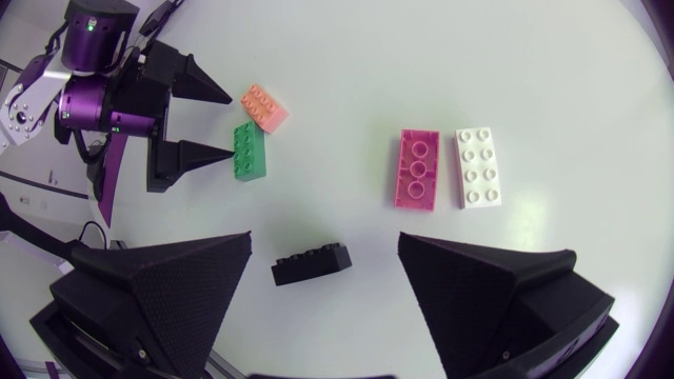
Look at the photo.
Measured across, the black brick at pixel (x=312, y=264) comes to 2 centimeters.
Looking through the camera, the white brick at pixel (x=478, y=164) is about 16 centimeters away.
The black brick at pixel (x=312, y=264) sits 18 centimeters from the camera.
